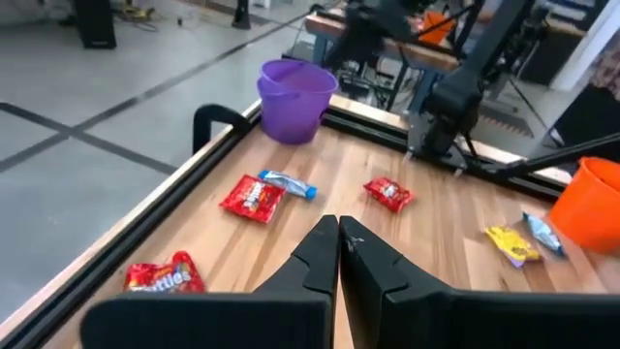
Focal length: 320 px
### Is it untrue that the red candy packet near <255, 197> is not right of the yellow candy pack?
no

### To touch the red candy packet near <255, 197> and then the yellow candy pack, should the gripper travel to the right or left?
right

